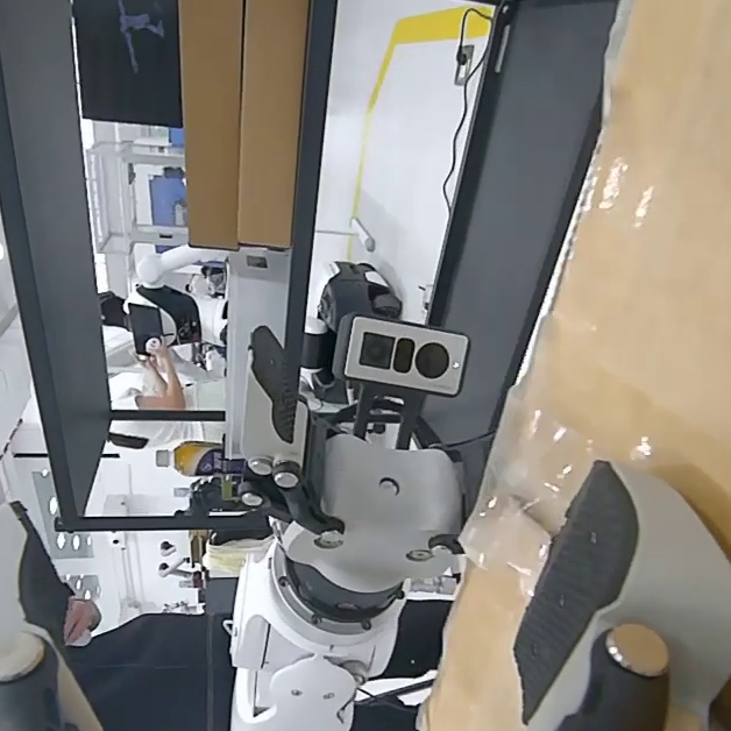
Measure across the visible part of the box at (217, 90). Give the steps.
Actual span ≈ 6.1 cm
Endpoints: (182, 90), (240, 90)
Apparent span = 240 - 182 = 58 px
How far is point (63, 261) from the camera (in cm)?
71.2
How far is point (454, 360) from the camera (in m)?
0.278
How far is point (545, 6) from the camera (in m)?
0.631
